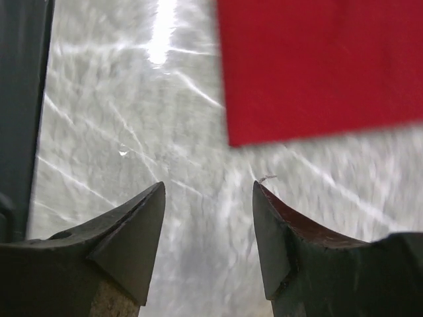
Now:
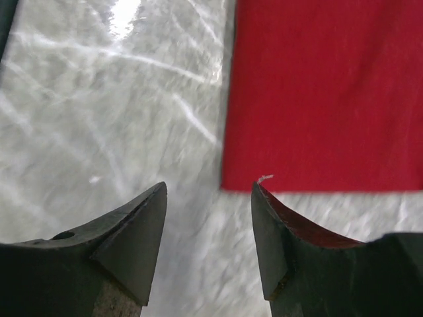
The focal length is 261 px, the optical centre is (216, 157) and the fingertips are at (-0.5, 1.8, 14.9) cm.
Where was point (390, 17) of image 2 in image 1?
out of view
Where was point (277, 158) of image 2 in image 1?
[275, 108]
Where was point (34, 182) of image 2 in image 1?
[79, 162]
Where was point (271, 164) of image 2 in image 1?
[270, 114]
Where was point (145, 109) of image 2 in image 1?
[153, 88]
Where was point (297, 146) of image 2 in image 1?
[292, 94]
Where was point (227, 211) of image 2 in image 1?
[241, 167]
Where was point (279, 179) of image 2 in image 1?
[282, 127]
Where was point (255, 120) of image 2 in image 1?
[248, 76]
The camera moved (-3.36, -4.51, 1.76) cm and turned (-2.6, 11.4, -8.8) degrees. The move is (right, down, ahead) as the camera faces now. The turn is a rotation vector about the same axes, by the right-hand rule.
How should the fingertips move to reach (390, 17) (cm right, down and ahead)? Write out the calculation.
Same point in image 1: out of view, so can't triangulate
Depth ≈ 18.6 cm
Right of the camera ≈ 12.6 cm
Down from the camera ≈ -10.1 cm
Offset = (right, down, depth) - fingertips = (12.6, -10.1, 18.6) - (-0.5, 1.8, 14.9) = (13.1, -11.9, 3.7) cm
Is that point where the fingertips would close? no
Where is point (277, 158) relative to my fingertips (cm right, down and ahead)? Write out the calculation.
Same point in image 1: (275, 108)
Lens distortion: small
With the camera's turn undone = (275, 108) rotated by (2.6, -11.4, 8.8) degrees = (230, 103)
Disparity in y = 103 - 158 = -55 px
Pixels from centre = 103 - 157 = -54 px
Depth = (focal length · move down - pixels from centre · move ahead) / disparity = (261 · (-4.51) - (-54) · 1.76) / (-55) = (-1177.11 - (-95.04)) / (-55) = -1082.07 / (-55) = 19.7 cm
Right of the camera = (x - centre x) · depth / focal length = (277 - 216) · 19.7 / 261 = 4.6 cm
Down from the camera = (y - centre y) · depth / focal length = (158 - 157) · 19.7 / 261 = 0.1 cm
Offset = (right, down, depth) - fingertips = (4.6, 0.1, 19.7) - (-0.5, 1.8, 14.9) = (5.1, -1.7, 4.8) cm
Is that point where the fingertips would close? no
